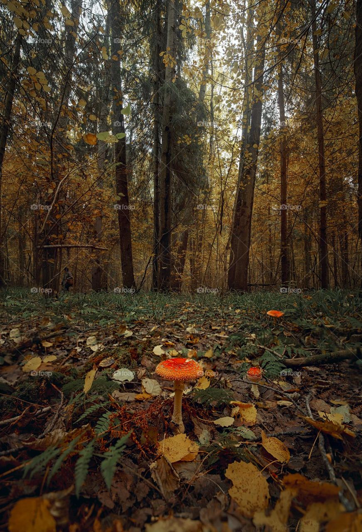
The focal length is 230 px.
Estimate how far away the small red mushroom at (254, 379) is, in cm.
61.6
